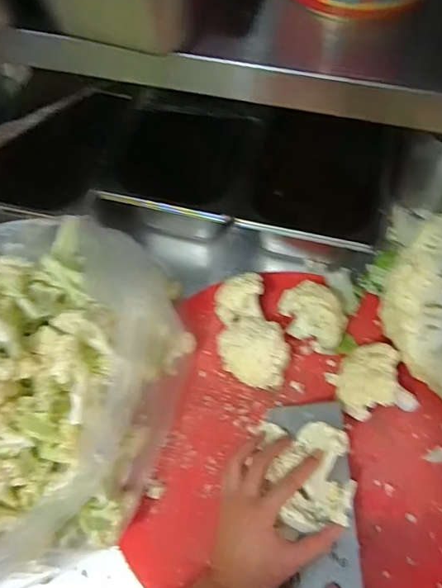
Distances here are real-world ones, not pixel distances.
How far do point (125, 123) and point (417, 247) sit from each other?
0.394 m

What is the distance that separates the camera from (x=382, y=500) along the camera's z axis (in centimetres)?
48.9

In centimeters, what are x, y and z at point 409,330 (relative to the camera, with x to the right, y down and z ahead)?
(19.2, 3.7, 47.0)

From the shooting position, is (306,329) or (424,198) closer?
(306,329)

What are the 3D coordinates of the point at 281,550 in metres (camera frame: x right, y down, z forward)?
(0.054, 0.229, 0.419)

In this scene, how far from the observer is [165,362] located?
1.762 feet

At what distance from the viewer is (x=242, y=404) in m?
0.543

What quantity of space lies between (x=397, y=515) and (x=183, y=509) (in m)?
0.224

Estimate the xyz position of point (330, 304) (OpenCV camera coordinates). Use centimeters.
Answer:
(12.5, 1.2, 52.9)

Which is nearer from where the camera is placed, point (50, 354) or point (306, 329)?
point (50, 354)

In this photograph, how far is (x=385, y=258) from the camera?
0.606 metres

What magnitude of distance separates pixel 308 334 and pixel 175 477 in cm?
21.8

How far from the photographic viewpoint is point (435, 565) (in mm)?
462

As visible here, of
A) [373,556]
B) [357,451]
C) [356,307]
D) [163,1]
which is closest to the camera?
[163,1]

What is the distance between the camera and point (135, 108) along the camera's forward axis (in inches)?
24.22

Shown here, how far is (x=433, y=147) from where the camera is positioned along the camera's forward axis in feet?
1.875

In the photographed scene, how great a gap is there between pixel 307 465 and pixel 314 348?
14.4cm

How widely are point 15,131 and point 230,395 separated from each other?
44.2 centimetres

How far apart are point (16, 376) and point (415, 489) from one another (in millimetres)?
421

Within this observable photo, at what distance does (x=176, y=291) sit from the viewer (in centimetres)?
59.8

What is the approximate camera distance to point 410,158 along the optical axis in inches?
23.31

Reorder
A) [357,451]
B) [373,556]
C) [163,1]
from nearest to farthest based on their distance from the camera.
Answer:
[163,1], [373,556], [357,451]

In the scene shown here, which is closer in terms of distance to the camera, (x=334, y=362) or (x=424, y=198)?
(x=334, y=362)
